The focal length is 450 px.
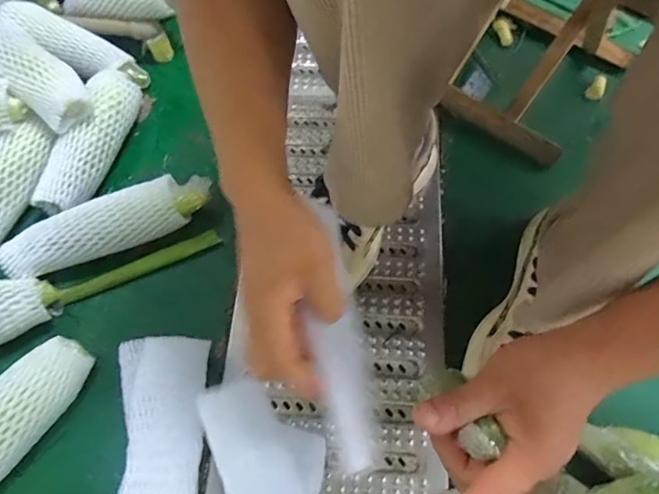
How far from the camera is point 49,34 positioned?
633 millimetres

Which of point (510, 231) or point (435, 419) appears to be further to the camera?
point (510, 231)

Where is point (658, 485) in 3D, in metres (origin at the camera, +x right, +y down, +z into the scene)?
(0.280, 0.203, 0.383)

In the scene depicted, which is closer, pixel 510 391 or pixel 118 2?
pixel 510 391

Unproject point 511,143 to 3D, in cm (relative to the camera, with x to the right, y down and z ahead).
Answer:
(25.3, -14.4, 62.5)

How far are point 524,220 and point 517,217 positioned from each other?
0.01 m

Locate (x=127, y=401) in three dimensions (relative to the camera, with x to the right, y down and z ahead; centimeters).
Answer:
(-20.2, 15.5, 45.5)

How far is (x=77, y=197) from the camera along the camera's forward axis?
0.57 meters

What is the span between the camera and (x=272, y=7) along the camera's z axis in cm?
31.7

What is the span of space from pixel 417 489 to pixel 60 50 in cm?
71.5

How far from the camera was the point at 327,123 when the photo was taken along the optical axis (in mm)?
644

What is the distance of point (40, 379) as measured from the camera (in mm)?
455

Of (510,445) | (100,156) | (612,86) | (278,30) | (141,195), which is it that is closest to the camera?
(510,445)

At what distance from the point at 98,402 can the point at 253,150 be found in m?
0.35

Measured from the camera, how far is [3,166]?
56.2cm

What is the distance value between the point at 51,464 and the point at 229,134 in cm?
40.6

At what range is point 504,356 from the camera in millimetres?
301

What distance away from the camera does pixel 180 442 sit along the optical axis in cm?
43.6

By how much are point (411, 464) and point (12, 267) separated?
1.636ft

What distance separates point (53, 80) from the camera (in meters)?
0.56

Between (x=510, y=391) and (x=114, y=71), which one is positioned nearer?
(x=510, y=391)

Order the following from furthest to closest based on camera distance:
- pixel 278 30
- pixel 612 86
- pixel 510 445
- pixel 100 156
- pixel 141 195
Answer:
1. pixel 612 86
2. pixel 100 156
3. pixel 141 195
4. pixel 278 30
5. pixel 510 445

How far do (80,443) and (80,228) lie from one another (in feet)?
0.78
